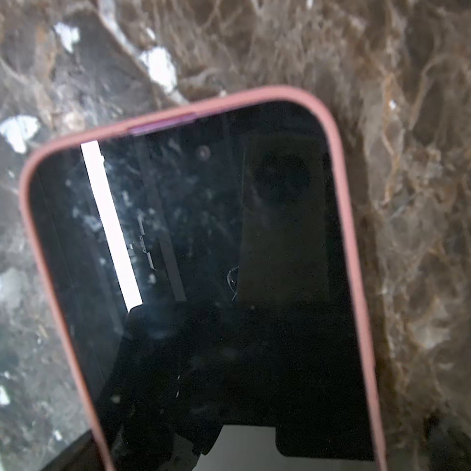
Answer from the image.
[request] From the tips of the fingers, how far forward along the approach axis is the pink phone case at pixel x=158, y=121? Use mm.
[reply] 24
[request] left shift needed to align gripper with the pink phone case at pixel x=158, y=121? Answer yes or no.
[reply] Yes
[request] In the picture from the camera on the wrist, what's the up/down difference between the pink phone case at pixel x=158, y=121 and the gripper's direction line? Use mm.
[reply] up by 79
